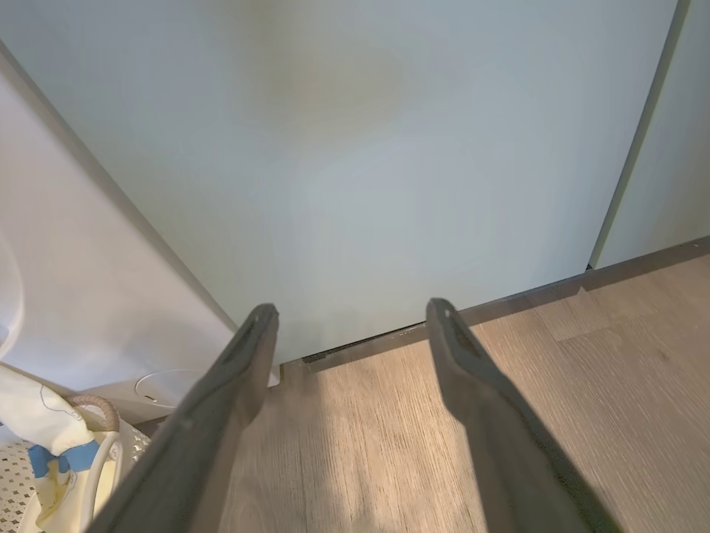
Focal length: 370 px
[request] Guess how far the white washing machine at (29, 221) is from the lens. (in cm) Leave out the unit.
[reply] 25.3
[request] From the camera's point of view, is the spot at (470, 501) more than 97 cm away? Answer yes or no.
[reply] No.
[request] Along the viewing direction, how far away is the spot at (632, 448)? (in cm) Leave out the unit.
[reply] 39.5
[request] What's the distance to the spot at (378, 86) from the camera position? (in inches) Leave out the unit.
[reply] 9.3
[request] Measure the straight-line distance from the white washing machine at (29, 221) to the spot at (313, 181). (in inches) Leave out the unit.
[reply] 8.2
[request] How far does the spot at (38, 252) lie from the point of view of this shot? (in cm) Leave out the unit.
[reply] 27.3
